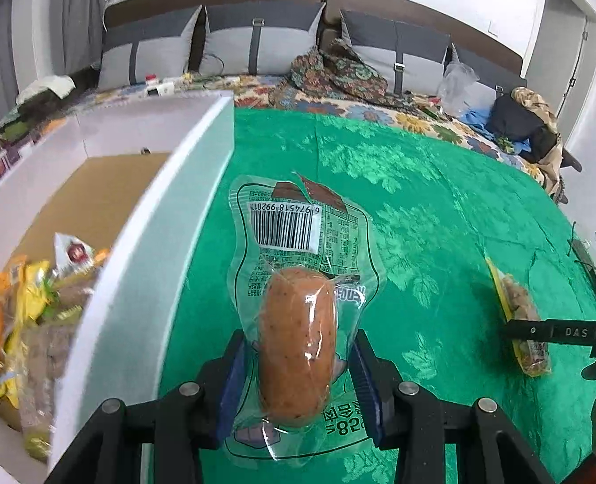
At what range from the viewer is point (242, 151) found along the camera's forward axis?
0.428 metres

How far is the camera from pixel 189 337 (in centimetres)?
20.8

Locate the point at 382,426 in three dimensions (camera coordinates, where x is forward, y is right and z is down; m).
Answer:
(0.061, 0.024, 0.051)

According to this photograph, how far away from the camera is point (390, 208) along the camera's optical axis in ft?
1.177

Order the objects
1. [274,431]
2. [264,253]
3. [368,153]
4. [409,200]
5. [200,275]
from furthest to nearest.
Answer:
[368,153] > [409,200] > [200,275] > [264,253] > [274,431]

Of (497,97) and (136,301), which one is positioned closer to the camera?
(136,301)

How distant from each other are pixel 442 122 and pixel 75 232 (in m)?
1.261

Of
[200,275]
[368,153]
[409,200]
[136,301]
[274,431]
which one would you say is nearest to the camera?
[274,431]

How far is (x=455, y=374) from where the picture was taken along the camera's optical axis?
0.203m

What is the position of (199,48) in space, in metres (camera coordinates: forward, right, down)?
(1.052, -0.488, -0.992)

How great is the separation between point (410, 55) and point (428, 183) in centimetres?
107.7

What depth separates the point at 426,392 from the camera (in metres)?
0.068

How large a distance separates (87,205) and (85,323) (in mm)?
284

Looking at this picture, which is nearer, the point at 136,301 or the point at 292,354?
the point at 292,354

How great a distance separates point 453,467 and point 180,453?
225mm

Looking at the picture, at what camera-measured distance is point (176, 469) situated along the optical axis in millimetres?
40

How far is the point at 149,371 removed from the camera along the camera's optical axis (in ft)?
0.546

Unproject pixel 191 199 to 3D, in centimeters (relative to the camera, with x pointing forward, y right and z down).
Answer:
(26.1, -10.8, -4.5)

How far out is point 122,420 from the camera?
0.053 m

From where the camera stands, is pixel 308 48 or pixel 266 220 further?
pixel 308 48

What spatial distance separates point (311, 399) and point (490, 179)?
63.5cm

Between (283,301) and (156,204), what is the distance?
135 millimetres

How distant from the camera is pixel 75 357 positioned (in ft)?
0.316
